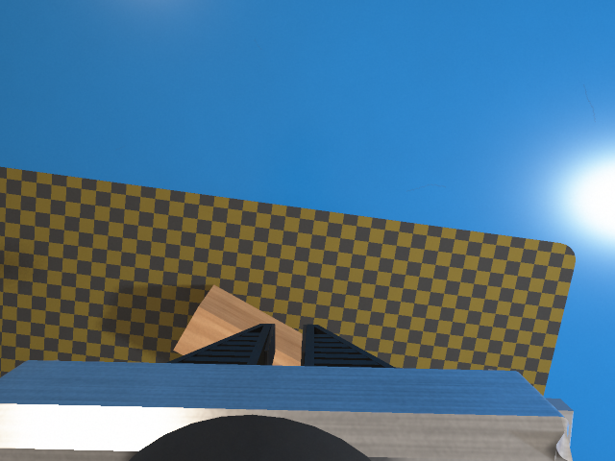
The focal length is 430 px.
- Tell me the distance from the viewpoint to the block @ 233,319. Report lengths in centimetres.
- 23.5 centimetres or so.
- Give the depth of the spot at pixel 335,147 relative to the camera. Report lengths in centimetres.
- Its depth is about 25.5 centimetres.
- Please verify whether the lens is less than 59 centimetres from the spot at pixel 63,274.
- yes
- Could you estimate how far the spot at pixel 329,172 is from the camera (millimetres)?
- Somewhere near 257 millimetres.
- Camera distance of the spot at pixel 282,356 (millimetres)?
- I'd say 231 millimetres.
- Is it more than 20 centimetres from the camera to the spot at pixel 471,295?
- yes
